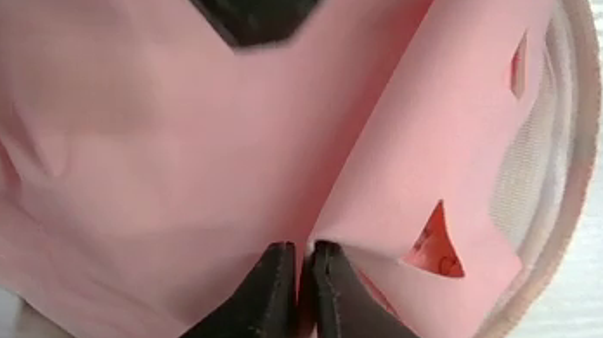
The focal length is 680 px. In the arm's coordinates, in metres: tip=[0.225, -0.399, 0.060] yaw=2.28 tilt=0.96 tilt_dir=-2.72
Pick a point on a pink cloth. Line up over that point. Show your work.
Pink cloth: at (25, 113)
Going straight down, the gripper lands at: (302, 261)
Error right in the picture ≈ -0.058 m
Error up in the picture ≈ 0.031 m
Picture right, in the arm's axes = (cos(yaw), sin(yaw)) = (cos(2.28), sin(2.28)) = (-0.651, 0.759)
Picture up, in the arm's axes = (-sin(yaw), cos(yaw)) = (-0.759, -0.651)
Move = error right · picture right + error up · picture up = -0.058 · (-0.651, 0.759) + 0.031 · (-0.759, -0.651) = (0.014, -0.064) m
Target = tip + move = (0.225, -0.399) + (0.014, -0.064) = (0.239, -0.463) m
Distance to move = √(0.014² + (-0.064)²) = 0.066 m
Lined up already (within 0.02 m)? 0.066 ≥ 0.02, so no
